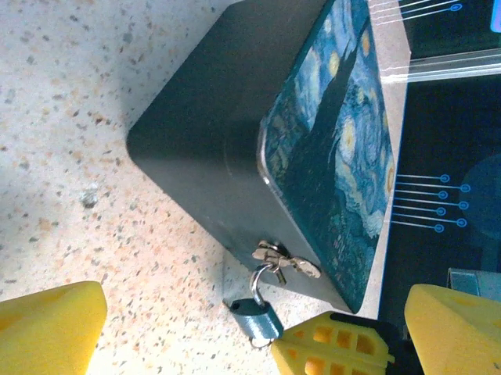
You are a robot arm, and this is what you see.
Distance, please: fingertips to the painted tin at (211,117). Roughly 6.4 cm
